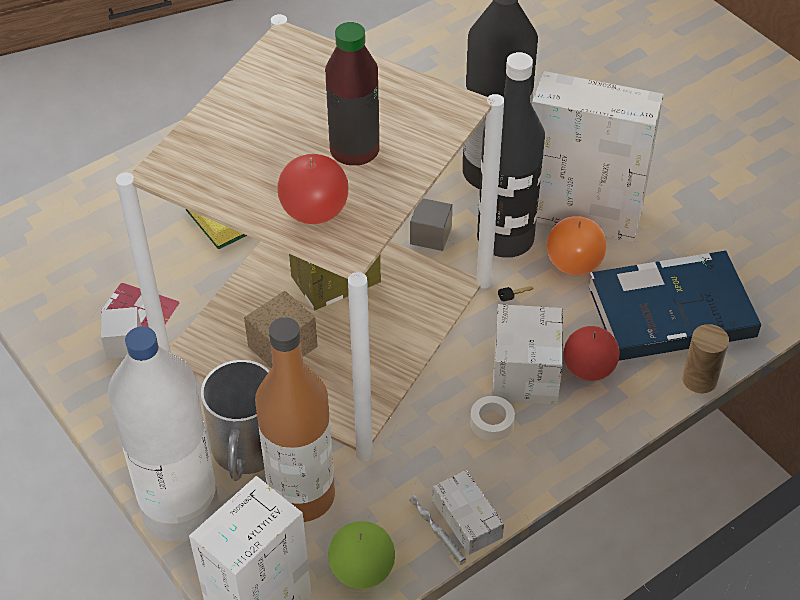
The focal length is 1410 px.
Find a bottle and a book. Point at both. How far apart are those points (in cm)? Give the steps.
Bottle: pixel (352, 98), depth ≈ 143.2 cm
Book: pixel (672, 303), depth ≈ 175.6 cm
Difference in the image plane ≈ 44.1 cm
Depth difference = 175.6 - 143.2 = 32.4 cm
Straight-line distance = sqrt(difference in the image plane^2 + depth difference^2) = sqrt(44.1^2 + 32.4^2) = 54.7 cm
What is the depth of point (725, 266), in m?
1.794
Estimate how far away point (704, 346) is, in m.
1.643
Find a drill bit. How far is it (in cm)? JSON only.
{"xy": [439, 532], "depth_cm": 156.5}
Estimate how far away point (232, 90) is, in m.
1.582
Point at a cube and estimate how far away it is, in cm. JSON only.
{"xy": [117, 330], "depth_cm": 170.8}
